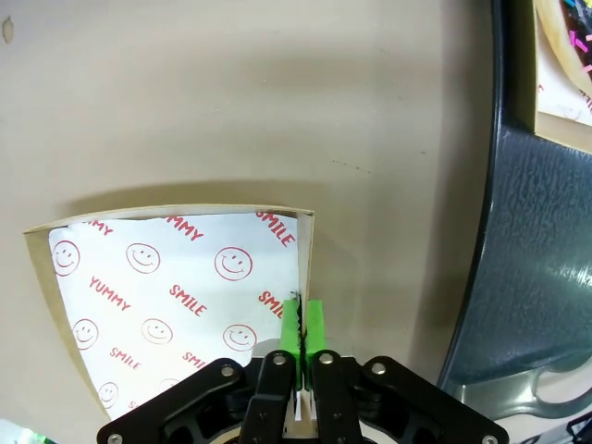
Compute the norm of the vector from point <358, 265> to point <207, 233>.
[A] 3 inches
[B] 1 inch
[A]

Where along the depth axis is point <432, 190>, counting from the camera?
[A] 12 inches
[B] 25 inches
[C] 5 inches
[C]

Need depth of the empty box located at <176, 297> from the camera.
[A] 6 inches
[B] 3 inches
[A]

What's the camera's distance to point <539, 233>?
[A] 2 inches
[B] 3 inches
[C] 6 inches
[C]

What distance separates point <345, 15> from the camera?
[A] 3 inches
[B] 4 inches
[B]

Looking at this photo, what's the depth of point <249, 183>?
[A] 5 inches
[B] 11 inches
[A]

